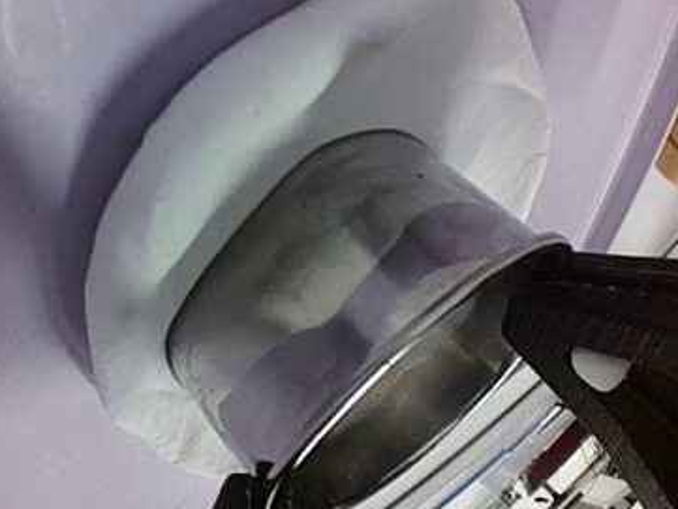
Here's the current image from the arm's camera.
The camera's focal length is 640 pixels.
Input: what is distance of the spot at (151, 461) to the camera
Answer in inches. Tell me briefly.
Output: I'd estimate 5.4 in.
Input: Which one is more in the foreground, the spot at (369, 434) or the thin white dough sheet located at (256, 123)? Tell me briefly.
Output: Pretty sure it's the thin white dough sheet located at (256, 123).
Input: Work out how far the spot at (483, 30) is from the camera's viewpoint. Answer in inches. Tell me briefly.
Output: I'd say 4.1 in.
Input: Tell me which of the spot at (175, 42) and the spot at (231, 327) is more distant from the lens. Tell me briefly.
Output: The farther one is the spot at (231, 327).
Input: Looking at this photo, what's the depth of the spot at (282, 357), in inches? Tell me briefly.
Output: It's roughly 3.5 in from the lens.
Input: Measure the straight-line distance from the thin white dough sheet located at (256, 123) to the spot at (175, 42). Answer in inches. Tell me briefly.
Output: Best guess: 0.7 in.
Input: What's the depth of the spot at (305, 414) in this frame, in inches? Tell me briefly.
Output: 3.4 in from the camera.
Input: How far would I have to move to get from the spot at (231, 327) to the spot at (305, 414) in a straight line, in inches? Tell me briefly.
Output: Around 0.7 in, point to point.
